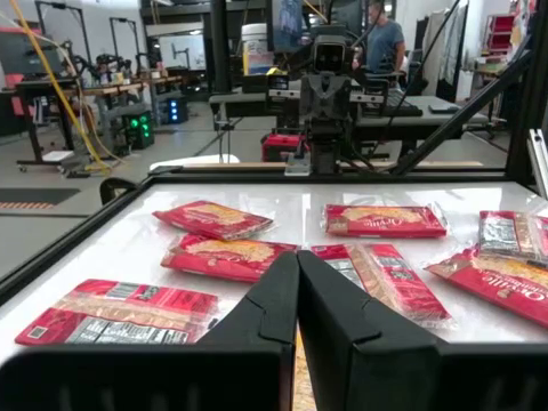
From where the camera stands, is the point at (x=522, y=225) or the bag at (x=546, y=296) closer?
Answer: The bag at (x=546, y=296).
Need depth of the point at (x=217, y=298) from the camera.
Answer: 382 mm.
Depth comparison between the point at (x=332, y=381) and the turned-over bags at (x=118, y=314): which is farther?
Answer: The turned-over bags at (x=118, y=314).
How far does the point at (x=156, y=194) lie from the point of view of this shot?
Answer: 721 mm.
Which is farther out, the point at (x=164, y=33) or the point at (x=277, y=168)?
Answer: The point at (x=164, y=33).
Say the depth of the point at (x=99, y=87).
Answer: 4575 mm.
What distance separates the point at (x=217, y=298) from the bag at (x=546, y=296)?
Answer: 317 mm.
